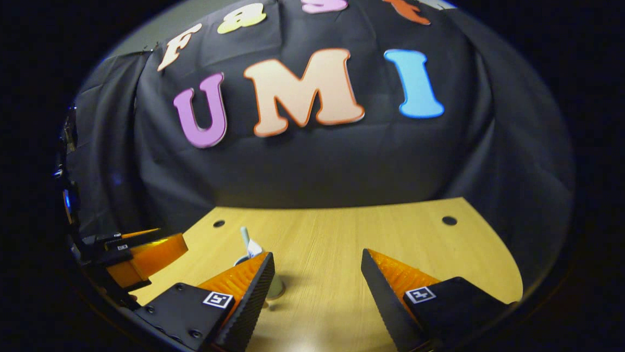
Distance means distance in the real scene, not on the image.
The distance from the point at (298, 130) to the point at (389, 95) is 13.3 inches.
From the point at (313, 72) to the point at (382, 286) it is 24.5 inches.
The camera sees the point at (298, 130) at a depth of 22.6 inches.
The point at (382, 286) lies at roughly 3.3 inches from the camera.
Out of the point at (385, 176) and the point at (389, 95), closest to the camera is the point at (389, 95).
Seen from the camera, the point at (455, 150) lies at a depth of 19.2 inches.
